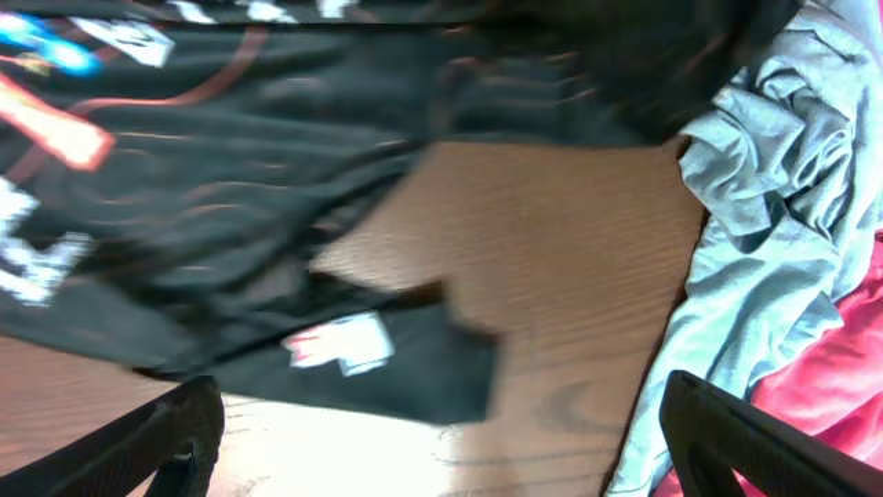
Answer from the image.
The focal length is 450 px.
1. How big is the sideways gap from the hand to the jersey seen at <218, 123>, and which way, in centimeters? Tell me briefly.
Estimate: 12.9 cm left.
2. Are my finger tips less than 15 cm off from the pale blue-grey garment seen at <782, 158>? (Y/N)
N
3. To grab the red garment seen at <822, 394>, do I steer left or right? Tell me briefly.
From what I can see, right.
4. Would moving the gripper 30 cm in its pointing direction leave it still before the red garment seen at <822, 394>? (Y/N)
N
